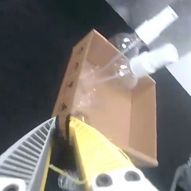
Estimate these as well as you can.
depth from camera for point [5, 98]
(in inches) Its depth is about 8 in.
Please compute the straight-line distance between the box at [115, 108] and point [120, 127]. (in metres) It's about 0.04 m.
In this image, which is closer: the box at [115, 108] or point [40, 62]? It's point [40, 62].
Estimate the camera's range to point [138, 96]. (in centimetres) Looks like 36 cm.
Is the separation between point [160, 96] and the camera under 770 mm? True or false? true
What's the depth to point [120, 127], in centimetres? It's 32 cm away.
